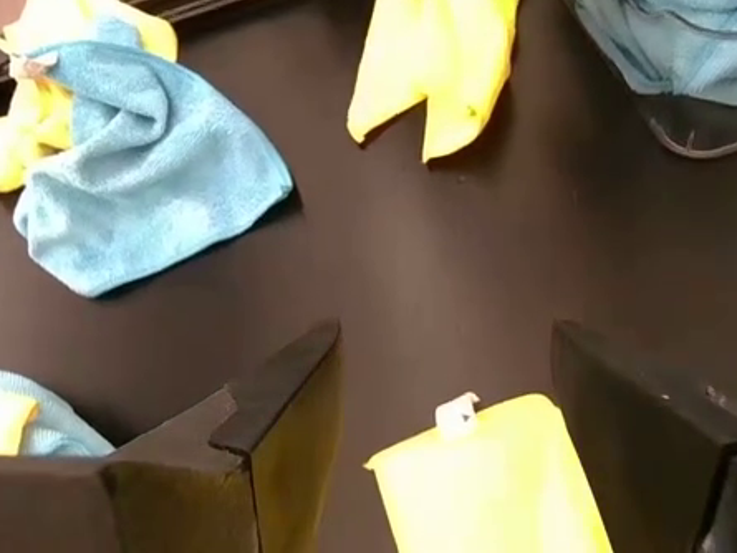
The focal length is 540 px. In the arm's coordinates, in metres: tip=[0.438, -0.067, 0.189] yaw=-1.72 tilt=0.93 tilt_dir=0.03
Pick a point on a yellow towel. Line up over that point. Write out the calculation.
Yellow towel: pixel (494, 484)
Spot straight below the gripper: (511, 494)
Gap right in the image ≈ -0.008 m
Gap up in the image ≈ 0.005 m
Image right, in the arm's axes = (cos(yaw), sin(yaw)) = (cos(-1.72), sin(-1.72)) = (-0.149, -0.989)
Image up, in the arm's axes = (-sin(yaw), cos(yaw)) = (0.989, -0.149)
Move = gap right * image right + gap up * image up = -0.008 * (-0.149, -0.989) + 0.005 * (0.989, -0.149) = (0.006, 0.007) m
Goal = tip + move = (0.438, -0.067) + (0.006, 0.007) = (0.444, -0.060) m
Length of the move = sqrt(0.006^2 + 0.007^2) = 0.009 m
Lined up already (within 0.02 m)? 0.009 < 0.02, so yes
